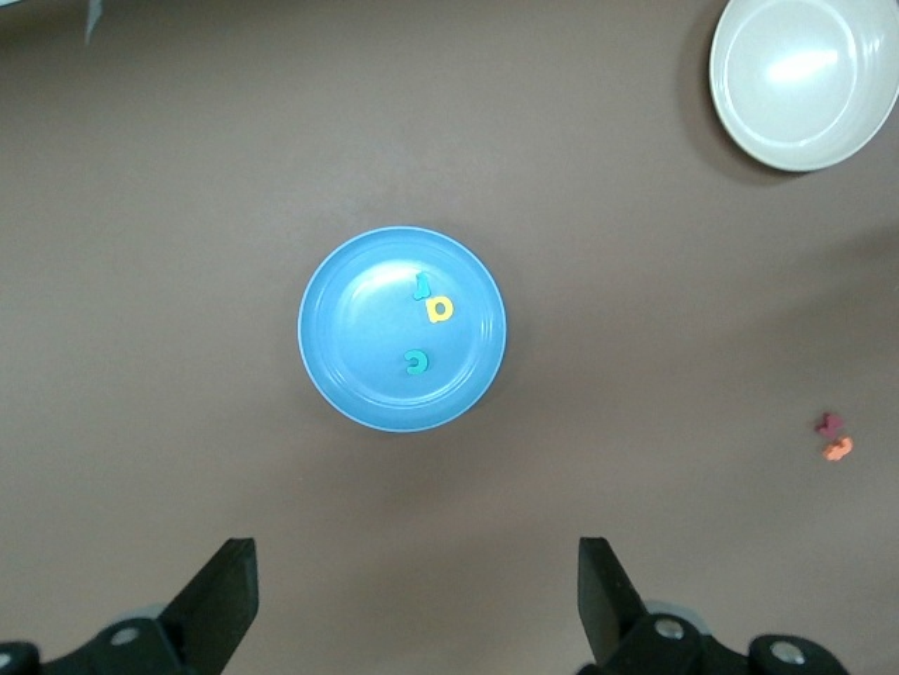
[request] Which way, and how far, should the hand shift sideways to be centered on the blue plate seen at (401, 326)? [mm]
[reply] 42 mm to the left
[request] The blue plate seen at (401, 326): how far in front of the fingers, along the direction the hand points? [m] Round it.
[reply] 0.38 m
